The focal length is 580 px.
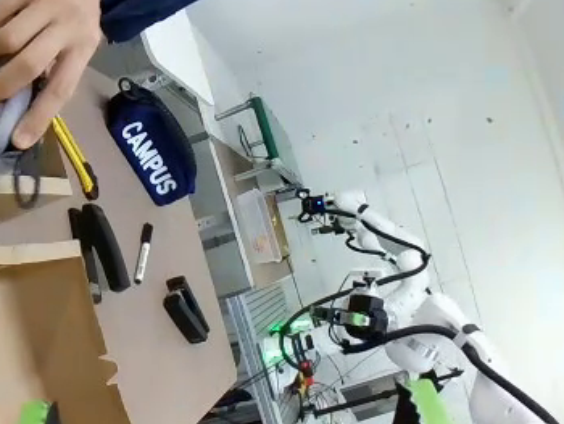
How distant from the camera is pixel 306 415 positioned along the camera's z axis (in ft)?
8.364

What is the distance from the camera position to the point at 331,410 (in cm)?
267.7

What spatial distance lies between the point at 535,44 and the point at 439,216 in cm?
131.5

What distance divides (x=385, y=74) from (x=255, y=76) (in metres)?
0.855

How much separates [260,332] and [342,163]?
1752 mm

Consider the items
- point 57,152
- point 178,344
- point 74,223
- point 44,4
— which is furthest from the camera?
point 178,344

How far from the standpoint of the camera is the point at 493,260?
11.801ft

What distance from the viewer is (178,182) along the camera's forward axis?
3.376 ft

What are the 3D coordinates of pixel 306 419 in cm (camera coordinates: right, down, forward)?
(12.7, 92.0, 249.5)

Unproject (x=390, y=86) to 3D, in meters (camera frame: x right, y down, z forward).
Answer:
(0.715, -0.815, 3.712)

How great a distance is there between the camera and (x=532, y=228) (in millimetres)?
3571

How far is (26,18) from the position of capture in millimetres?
364

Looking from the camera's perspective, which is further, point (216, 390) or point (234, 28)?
point (234, 28)

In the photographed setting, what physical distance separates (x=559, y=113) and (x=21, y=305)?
3670mm

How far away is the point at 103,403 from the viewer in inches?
19.79

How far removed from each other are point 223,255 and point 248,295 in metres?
0.242

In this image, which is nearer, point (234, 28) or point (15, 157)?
point (15, 157)

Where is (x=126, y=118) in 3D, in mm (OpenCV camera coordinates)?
(-245, -152, 905)

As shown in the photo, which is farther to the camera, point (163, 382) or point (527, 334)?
point (527, 334)

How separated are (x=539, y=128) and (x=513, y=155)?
268 millimetres

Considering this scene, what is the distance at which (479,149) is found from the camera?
363.7 cm

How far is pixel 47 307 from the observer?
51.4 centimetres

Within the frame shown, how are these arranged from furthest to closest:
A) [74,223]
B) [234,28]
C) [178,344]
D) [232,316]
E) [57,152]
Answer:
[234,28]
[232,316]
[178,344]
[74,223]
[57,152]
